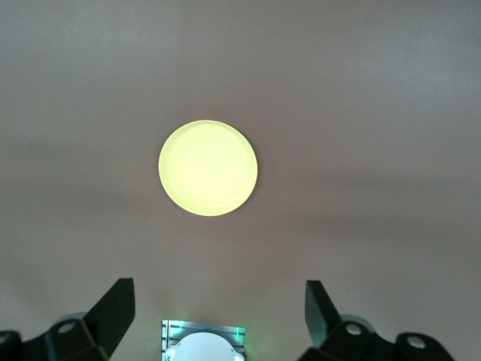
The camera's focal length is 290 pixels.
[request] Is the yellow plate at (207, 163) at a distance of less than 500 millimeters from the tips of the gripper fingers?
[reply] yes
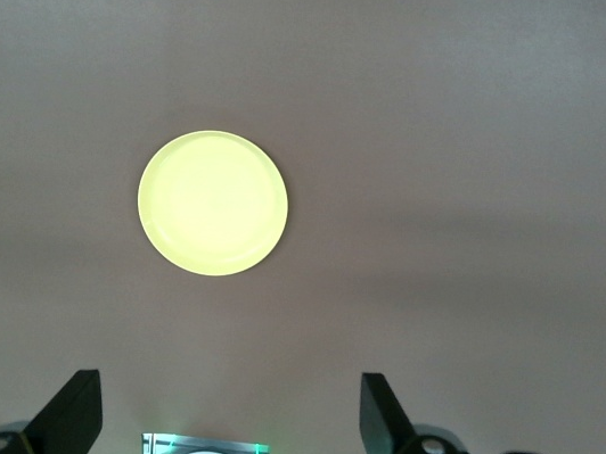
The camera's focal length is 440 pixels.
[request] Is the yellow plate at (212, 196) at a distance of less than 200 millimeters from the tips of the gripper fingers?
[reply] no
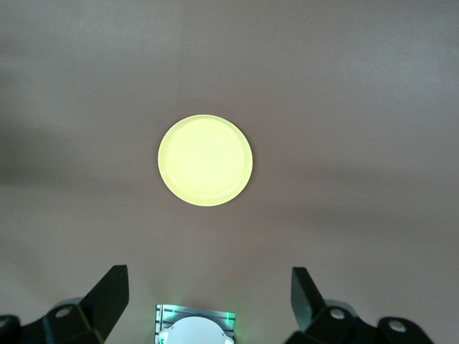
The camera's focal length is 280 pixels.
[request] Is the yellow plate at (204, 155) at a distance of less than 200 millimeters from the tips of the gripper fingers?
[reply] no
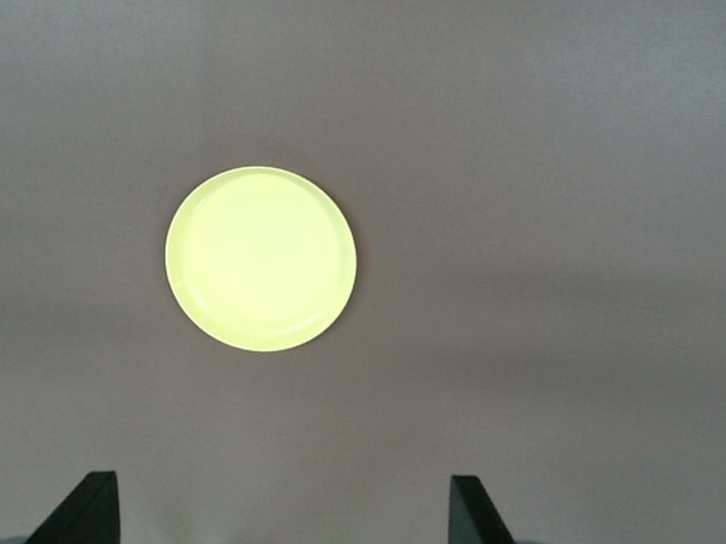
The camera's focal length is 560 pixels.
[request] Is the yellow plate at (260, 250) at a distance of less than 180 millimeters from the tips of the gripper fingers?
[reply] no
